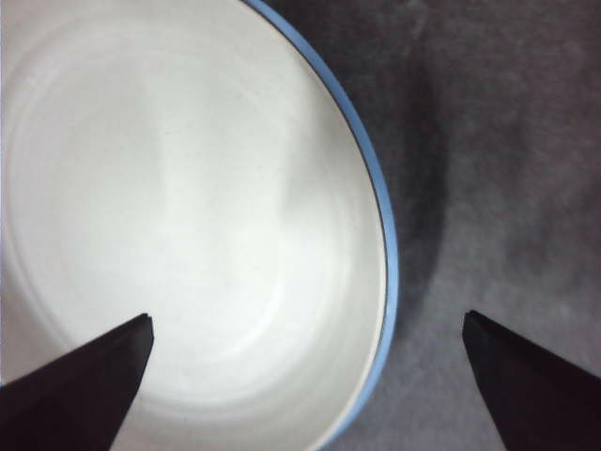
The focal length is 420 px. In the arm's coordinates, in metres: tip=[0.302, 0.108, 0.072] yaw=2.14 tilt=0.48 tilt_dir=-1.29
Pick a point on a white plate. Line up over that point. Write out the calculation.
White plate: at (178, 216)
Spot straight below the gripper: (353, 285)
Offset right in the image ≈ -0.081 m
Offset up in the image ≈ 0.016 m
Image right, in the arm's axes = (cos(yaw), sin(yaw)) = (cos(2.14), sin(2.14)) = (-0.539, 0.842)
Image up, in the arm's axes = (-sin(yaw), cos(yaw)) = (-0.842, -0.539)
Move = offset right · image right + offset up · image up = -0.081 · (-0.539, 0.842) + 0.016 · (-0.842, -0.539) = (0.030, -0.077) m
New position = tip + move = (0.302, 0.108) + (0.030, -0.077) = (0.332, 0.031) m
Length of the move = √(0.030² + (-0.077)²) = 0.083 m
Lined up to begin with (within 0.02 m)? 0.083 ≥ 0.02, so no
